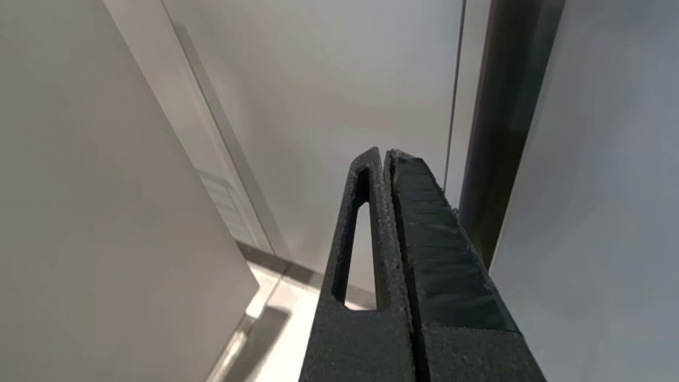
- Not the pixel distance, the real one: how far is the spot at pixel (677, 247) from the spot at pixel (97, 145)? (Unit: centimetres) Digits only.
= 49.2
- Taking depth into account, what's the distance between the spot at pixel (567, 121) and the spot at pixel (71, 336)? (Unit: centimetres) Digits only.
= 51.3
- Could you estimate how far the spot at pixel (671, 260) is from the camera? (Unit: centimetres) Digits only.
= 30.6
